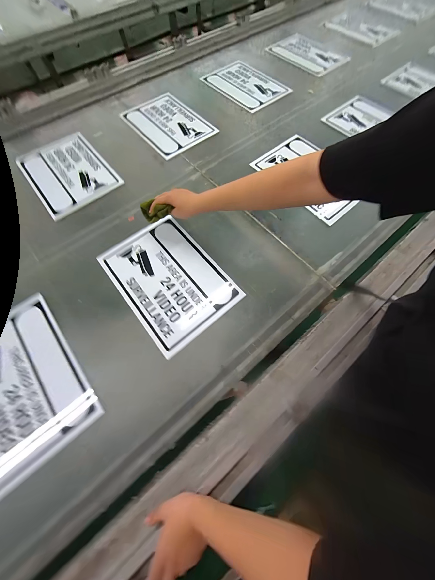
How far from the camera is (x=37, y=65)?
4.348 ft

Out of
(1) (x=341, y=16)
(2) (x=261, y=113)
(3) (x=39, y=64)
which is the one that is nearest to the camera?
(2) (x=261, y=113)

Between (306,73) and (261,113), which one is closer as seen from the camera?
(261,113)

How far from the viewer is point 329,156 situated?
0.859 ft

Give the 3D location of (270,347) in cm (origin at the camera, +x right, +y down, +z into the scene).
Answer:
(12.6, 13.8, 46.1)

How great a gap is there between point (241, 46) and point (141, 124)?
0.767m

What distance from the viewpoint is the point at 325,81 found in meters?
0.858

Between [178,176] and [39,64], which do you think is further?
[39,64]

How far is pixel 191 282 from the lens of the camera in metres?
0.518

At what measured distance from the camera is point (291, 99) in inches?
33.22

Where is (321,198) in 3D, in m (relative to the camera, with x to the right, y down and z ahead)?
(0.156, -0.138, 0.289)

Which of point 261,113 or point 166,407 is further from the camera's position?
point 261,113

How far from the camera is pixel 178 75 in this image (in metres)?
0.895

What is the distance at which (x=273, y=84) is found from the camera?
85.6 centimetres

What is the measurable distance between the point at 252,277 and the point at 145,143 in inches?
25.69

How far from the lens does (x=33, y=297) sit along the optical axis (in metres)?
0.490

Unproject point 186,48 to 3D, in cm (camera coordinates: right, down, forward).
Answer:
(-14.7, -115.6, 92.3)

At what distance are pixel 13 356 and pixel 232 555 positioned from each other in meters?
0.554

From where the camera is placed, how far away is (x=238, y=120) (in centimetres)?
78.0

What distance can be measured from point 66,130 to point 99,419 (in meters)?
1.017

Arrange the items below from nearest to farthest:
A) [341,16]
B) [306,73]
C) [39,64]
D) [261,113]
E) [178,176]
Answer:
[178,176] → [261,113] → [306,73] → [341,16] → [39,64]

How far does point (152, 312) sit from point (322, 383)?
16.55 inches

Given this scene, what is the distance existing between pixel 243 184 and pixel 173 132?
598 mm
